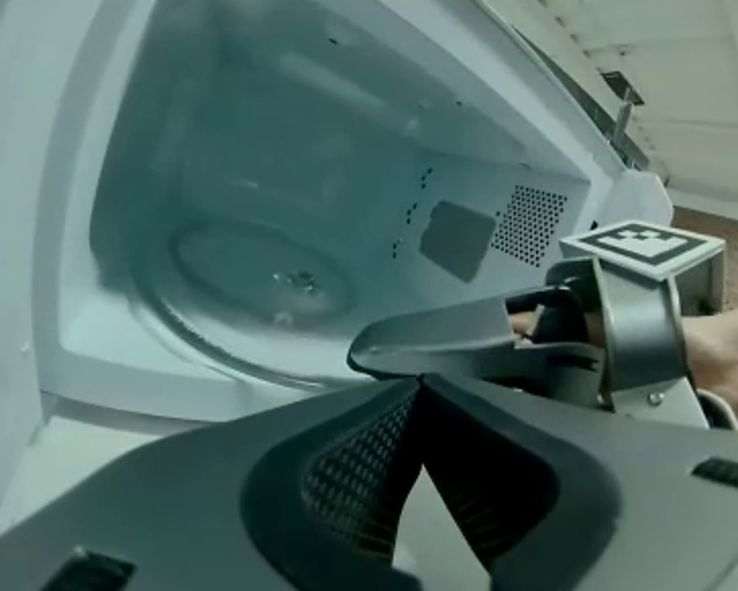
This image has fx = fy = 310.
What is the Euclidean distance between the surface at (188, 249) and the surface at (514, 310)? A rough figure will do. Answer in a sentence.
That's roughly 25 cm.
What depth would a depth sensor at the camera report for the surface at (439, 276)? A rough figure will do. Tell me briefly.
About 33 cm from the camera.
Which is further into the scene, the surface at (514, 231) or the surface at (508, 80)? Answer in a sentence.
The surface at (514, 231) is the more distant one.
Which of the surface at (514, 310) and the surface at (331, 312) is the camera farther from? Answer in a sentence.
The surface at (331, 312) is deeper.
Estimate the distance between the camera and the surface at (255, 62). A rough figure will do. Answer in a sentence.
Its depth is about 26 cm.
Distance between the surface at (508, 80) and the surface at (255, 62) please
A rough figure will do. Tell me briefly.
Somewhere around 27 cm.
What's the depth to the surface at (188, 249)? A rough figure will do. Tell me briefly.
About 25 cm from the camera.
